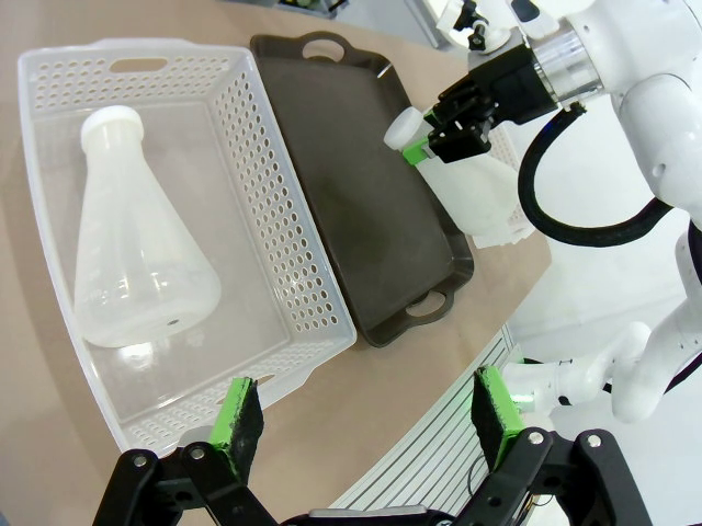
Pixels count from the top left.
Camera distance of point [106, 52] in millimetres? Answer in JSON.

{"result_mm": 225}

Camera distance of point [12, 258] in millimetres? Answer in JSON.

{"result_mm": 220}

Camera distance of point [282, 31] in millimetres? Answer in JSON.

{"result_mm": 466}

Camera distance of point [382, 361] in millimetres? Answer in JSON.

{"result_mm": 463}

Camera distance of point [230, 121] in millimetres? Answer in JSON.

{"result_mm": 353}

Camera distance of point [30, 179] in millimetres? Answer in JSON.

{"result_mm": 181}

